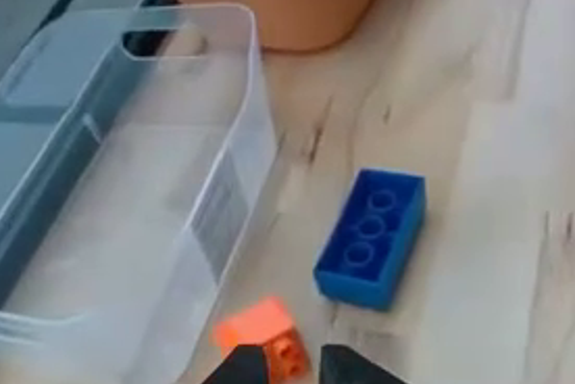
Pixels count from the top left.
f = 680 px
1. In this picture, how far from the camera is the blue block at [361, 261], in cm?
31.1 centimeters
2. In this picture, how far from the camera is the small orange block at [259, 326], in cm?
28.5 centimeters
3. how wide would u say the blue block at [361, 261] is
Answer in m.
0.034 meters
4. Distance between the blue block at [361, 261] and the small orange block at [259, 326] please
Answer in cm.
6.1 centimeters
